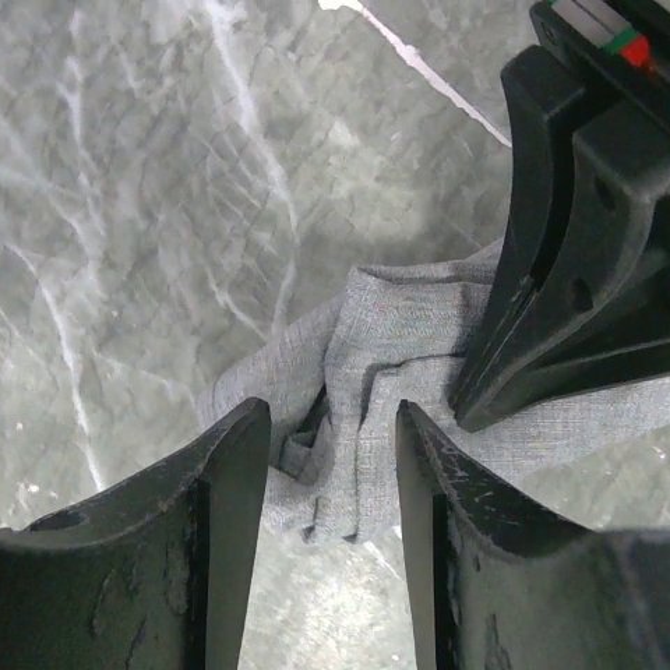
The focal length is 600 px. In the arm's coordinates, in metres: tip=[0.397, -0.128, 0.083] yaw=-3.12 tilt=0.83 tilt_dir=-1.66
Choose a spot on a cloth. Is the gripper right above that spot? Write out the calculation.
Cloth: pixel (367, 355)
Spot straight below the gripper: (321, 383)
Offset right in the picture ≈ 0.015 m
Offset up in the picture ≈ 0.010 m
Picture right, in the arm's axes = (cos(yaw), sin(yaw)) = (cos(-3.12), sin(-3.12)) = (-1.000, -0.022)
Picture up, in the arm's axes = (-sin(yaw), cos(yaw)) = (0.022, -1.000)
Move = offset right × picture right + offset up × picture up = 0.015 × (-1.000, -0.022) + 0.010 × (0.022, -1.000) = (-0.015, -0.010) m
New position = tip + move = (0.397, -0.128) + (-0.015, -0.010) = (0.382, -0.138) m
Distance to move = √((-0.015)² + (-0.010)²) = 0.018 m
Lined up (within 0.02 m)? 0.018 < 0.02, so yes
